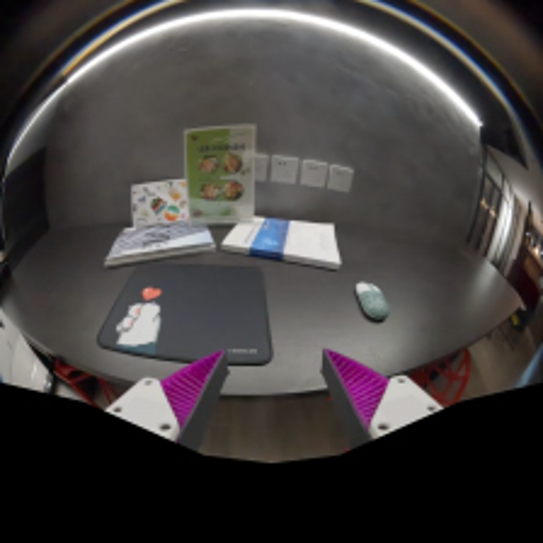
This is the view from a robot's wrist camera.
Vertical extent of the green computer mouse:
3 centimeters
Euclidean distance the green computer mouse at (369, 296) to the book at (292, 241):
26 centimeters
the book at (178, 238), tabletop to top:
3 centimeters
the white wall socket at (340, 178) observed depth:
67 centimeters
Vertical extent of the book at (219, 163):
31 centimeters
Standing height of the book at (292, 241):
4 centimeters
